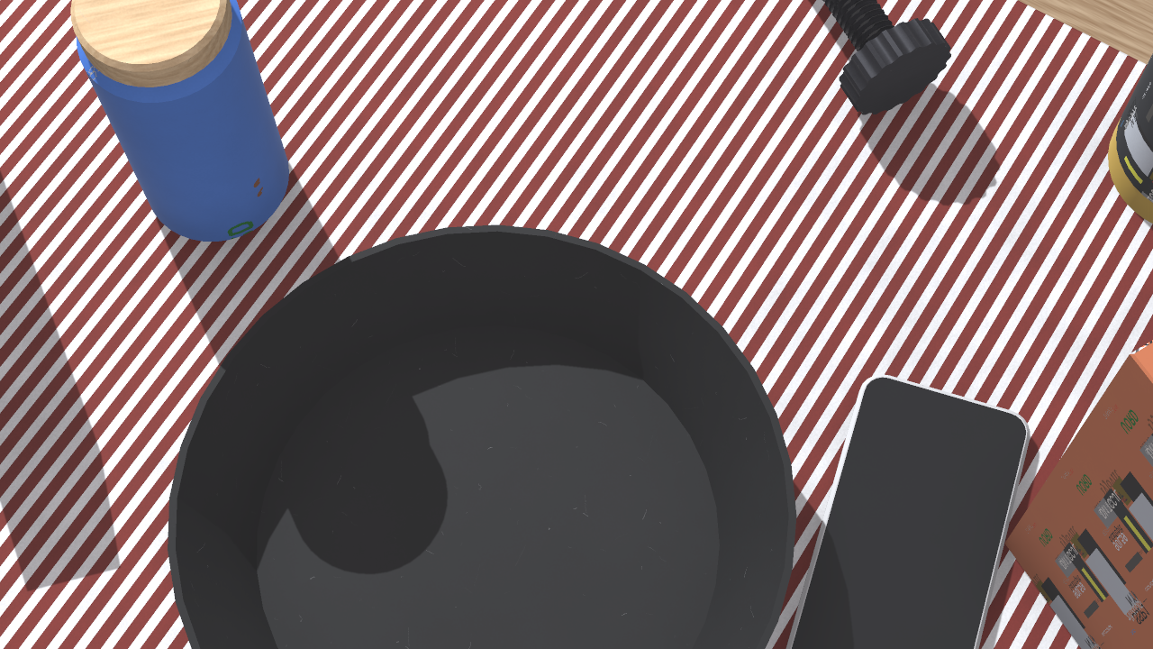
Please report the distance between the lens and the spot at pixel column 510, row 278. Use centimeters. Format: JSON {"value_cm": 78.7}
Along the viewing direction, how far away is the spot at pixel column 493, row 82 (centimeters)? Format: JSON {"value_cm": 85.4}
Find the distance between the spot at pixel column 1108, row 512 and the camera. Use centimeters. Format: JSON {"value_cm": 65.7}
how far away is the spot at pixel column 609, row 617 from the camera in this shot
Use centimeters. Format: JSON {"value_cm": 75.1}
Give the depth of the spot at pixel column 850, row 64 relative to the camera. Use centimeters. Format: JSON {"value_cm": 81.6}
